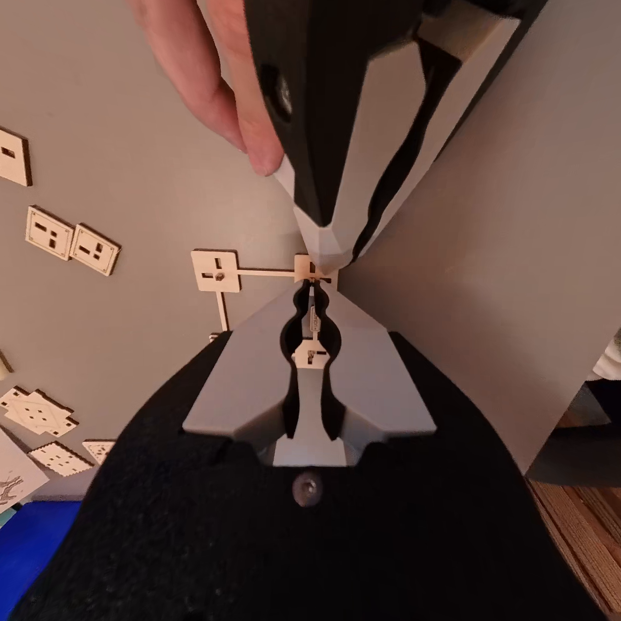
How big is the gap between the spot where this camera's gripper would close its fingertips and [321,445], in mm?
163

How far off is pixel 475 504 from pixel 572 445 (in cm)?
34.0

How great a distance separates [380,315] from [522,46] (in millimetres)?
130

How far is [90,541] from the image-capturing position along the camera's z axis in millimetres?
46

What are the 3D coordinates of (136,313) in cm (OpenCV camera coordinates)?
(-11.6, 0.2, 17.4)

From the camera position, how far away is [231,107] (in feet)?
0.281

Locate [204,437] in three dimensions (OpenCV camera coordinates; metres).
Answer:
(-0.026, 0.031, 0.063)

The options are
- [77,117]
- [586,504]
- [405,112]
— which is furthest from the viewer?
[586,504]

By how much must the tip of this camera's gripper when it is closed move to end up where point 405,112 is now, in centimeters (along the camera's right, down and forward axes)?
(2.3, -3.3, -9.0)

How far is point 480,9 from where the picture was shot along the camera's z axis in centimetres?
6.3

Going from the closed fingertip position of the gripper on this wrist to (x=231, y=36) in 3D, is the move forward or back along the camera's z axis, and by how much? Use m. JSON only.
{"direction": "back", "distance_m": 0.097}

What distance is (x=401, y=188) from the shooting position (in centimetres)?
9.8

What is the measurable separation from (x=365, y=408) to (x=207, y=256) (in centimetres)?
12.2

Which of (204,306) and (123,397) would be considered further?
(123,397)

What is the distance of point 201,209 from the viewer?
0.138m

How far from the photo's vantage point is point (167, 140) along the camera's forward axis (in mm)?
123

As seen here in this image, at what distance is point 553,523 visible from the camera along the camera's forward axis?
0.601m

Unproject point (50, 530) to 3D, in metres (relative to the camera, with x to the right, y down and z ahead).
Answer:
(-0.292, 0.248, 0.293)

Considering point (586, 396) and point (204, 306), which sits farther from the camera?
point (586, 396)

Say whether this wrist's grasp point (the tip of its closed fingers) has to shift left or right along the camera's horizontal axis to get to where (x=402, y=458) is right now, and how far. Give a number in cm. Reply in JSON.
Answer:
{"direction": "right", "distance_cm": 2.1}

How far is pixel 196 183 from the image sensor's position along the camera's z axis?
132 mm

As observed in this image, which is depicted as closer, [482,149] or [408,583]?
[408,583]

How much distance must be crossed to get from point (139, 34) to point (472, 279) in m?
0.192

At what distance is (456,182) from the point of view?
126 millimetres

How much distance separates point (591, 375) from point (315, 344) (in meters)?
0.278

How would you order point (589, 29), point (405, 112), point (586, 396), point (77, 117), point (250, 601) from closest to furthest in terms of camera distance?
point (250, 601)
point (405, 112)
point (589, 29)
point (77, 117)
point (586, 396)

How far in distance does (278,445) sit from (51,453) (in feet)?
0.759
